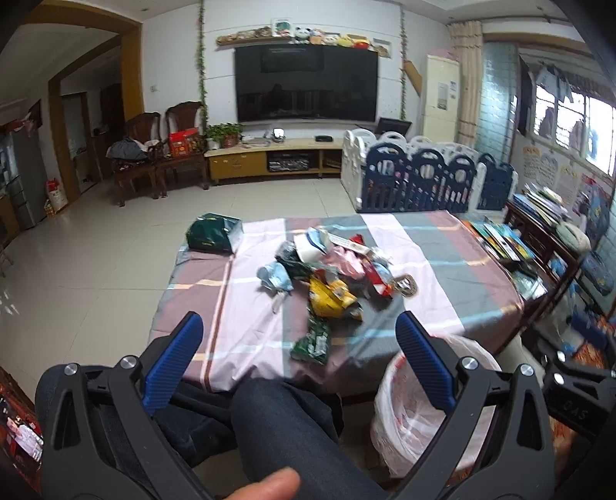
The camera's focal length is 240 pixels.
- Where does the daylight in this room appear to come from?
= The window on the right
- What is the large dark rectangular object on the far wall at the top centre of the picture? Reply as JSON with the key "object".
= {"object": "television"}
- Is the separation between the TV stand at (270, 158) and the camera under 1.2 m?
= nope
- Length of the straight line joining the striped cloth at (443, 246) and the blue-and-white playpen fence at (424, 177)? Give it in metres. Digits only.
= 1.29
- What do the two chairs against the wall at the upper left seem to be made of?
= Dark wood
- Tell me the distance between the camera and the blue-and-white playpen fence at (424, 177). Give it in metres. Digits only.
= 1.69
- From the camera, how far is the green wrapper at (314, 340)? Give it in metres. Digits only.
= 0.40
